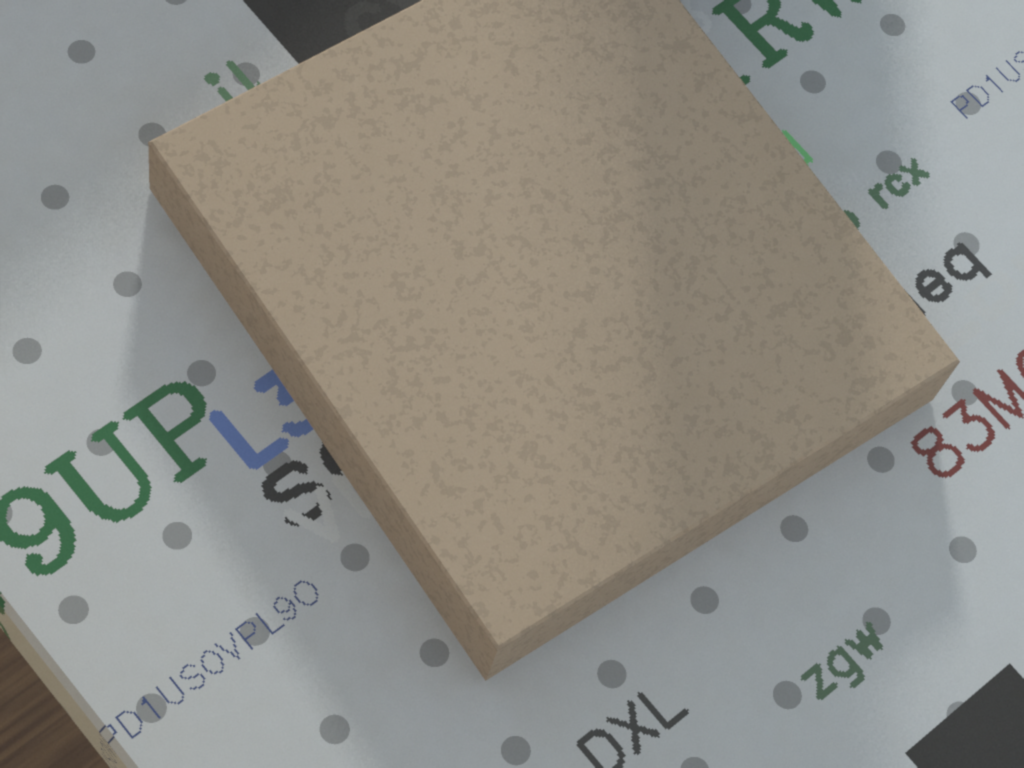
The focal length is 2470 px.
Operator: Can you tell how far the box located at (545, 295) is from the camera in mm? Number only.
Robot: 664
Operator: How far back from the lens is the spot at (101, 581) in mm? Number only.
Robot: 648
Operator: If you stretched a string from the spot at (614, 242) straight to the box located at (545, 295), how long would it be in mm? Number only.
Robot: 26
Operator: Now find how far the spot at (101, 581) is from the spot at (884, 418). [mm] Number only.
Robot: 216
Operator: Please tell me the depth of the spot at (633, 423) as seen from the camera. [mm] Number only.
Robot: 653
